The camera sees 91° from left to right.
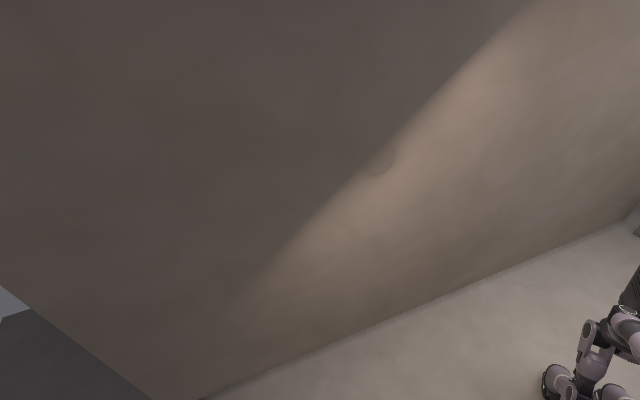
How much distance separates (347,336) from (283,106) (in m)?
1.921

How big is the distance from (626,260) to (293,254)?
3.029 meters

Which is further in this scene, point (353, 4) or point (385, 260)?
point (385, 260)

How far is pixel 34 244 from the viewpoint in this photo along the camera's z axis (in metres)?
1.031

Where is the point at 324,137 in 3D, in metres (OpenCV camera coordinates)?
(0.017, -0.238, 1.189)

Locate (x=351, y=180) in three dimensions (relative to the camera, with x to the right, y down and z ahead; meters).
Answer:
(0.139, -0.086, 1.381)

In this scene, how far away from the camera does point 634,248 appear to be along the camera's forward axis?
279.5 cm

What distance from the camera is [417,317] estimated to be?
245.2 cm

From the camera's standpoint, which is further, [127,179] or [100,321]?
[100,321]

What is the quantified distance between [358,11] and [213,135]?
595mm

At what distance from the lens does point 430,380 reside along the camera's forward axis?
2.118 meters

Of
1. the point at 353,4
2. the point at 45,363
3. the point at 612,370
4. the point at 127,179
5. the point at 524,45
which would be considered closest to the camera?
the point at 353,4

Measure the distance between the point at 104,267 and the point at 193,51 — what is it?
2.876 ft

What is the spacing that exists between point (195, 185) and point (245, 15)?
1.884ft

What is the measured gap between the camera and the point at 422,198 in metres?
1.652

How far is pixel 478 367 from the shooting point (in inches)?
84.97

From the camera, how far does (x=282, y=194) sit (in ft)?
4.219

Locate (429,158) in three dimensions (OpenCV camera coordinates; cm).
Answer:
(51.8, -19.6, 147.9)

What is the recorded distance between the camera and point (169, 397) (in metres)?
1.961

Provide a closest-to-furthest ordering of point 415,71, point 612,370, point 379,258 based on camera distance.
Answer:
point 415,71 < point 379,258 < point 612,370

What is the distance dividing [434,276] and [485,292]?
63.0 centimetres

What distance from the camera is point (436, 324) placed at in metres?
2.401

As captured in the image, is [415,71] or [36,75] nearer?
[36,75]
